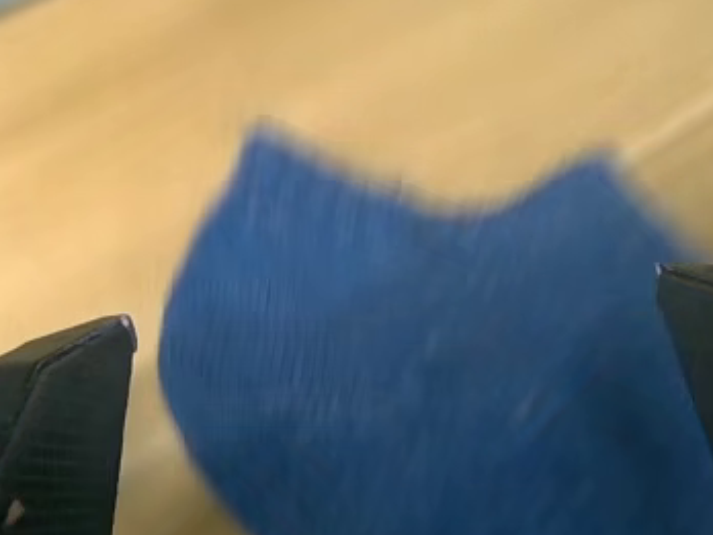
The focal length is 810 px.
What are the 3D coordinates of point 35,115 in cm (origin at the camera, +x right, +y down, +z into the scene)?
(-6.1, -2.9, 15.2)

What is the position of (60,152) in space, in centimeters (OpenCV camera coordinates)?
(-5.4, -2.1, 14.7)

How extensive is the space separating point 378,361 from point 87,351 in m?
0.047

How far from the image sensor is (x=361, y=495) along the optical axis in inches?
4.34

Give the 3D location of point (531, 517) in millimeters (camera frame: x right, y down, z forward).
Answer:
(23, 33, 107)

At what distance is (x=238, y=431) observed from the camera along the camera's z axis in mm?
116

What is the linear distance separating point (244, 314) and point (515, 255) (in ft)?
0.150

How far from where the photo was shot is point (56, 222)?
0.139 metres

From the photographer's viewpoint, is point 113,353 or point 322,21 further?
point 322,21

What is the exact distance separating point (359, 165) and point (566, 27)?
6.1 centimetres

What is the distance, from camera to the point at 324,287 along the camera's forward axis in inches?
5.06

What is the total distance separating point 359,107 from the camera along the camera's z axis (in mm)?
156

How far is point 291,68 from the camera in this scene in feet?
0.529

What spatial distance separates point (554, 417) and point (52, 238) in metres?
0.087

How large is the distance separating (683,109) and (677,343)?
0.257 feet

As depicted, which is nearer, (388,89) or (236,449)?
(236,449)

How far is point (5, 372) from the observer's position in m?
0.078

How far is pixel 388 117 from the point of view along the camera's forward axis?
6.09 inches

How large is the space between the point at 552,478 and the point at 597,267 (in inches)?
1.58

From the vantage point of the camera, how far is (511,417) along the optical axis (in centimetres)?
11.5

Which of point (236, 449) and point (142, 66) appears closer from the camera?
point (236, 449)
